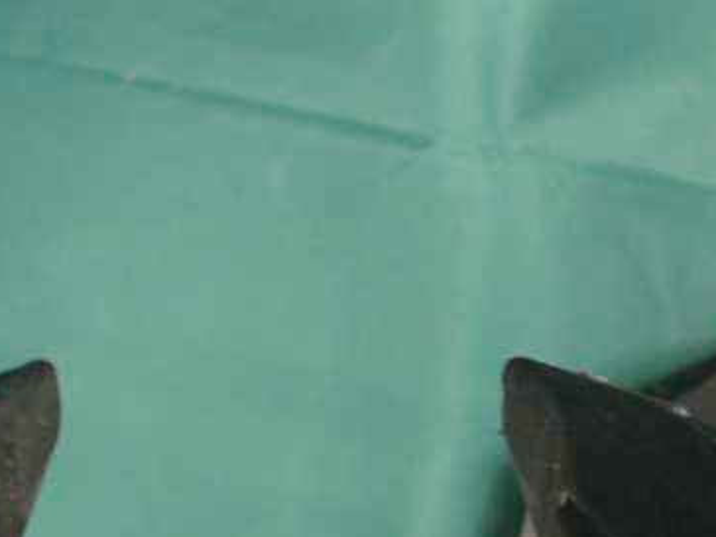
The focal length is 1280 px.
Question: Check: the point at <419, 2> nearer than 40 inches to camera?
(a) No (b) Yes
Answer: b

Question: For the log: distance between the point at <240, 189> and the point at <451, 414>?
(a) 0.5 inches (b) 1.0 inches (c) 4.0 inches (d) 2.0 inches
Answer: c

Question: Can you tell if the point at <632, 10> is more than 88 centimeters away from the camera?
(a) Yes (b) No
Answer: b

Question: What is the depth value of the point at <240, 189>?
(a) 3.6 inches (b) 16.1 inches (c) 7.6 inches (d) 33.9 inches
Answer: b

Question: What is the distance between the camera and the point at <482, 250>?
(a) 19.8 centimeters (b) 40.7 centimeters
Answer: b

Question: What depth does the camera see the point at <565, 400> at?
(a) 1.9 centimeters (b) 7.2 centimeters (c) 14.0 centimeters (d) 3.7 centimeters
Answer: c

